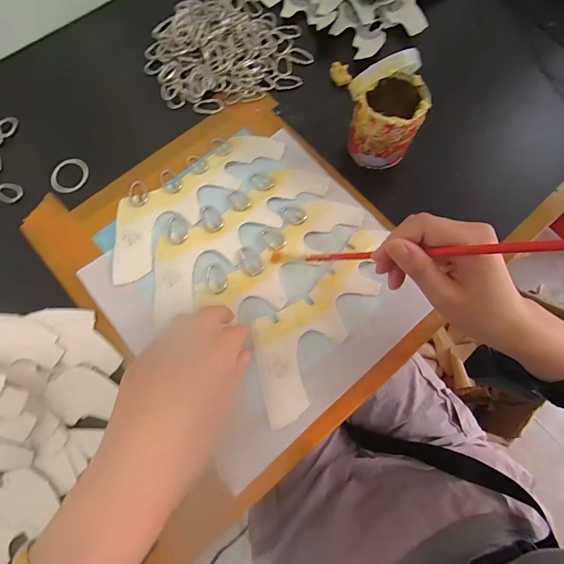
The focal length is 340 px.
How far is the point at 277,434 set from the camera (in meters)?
0.296

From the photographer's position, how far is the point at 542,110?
17.96 inches

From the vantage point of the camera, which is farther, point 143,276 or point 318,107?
point 318,107

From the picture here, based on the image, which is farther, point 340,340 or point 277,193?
point 277,193

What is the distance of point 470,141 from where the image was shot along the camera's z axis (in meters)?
0.573

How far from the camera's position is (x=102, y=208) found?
371 mm

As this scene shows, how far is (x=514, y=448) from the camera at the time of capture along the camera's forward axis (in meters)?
1.058

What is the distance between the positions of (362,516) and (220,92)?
52.1cm

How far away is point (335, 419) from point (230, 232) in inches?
8.19

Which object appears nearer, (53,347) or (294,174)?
(53,347)

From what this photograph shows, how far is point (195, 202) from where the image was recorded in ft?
1.208

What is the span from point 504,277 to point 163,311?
0.938 feet

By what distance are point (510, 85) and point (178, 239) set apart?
20.04 inches

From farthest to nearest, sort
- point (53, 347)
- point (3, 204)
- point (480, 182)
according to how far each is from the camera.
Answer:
point (480, 182)
point (3, 204)
point (53, 347)

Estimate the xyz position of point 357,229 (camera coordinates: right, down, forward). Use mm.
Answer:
(79, -55, 356)

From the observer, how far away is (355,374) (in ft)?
1.009

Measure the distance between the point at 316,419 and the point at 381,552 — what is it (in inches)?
6.70

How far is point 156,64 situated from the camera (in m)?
0.433

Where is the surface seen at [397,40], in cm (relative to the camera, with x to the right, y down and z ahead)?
(15.5, -32.3, 45.5)

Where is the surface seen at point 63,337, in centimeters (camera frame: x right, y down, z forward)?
(-20.6, 5.2, 32.0)

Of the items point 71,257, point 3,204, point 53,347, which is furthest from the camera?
point 3,204

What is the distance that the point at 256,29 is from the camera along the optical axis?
17.21 inches

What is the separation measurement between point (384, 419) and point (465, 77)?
52.9cm
